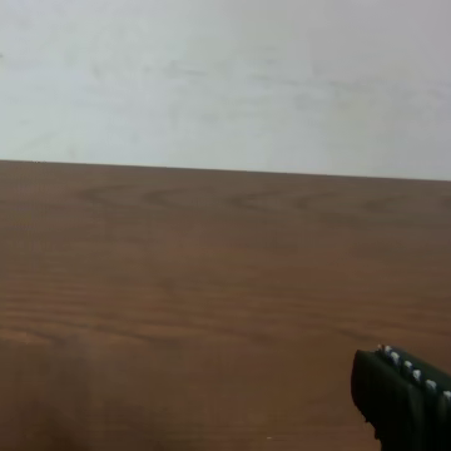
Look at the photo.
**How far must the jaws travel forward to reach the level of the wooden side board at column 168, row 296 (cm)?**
24.2 cm

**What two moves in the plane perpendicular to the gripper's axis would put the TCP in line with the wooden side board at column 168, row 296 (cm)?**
left 0.1 cm; down 15.4 cm

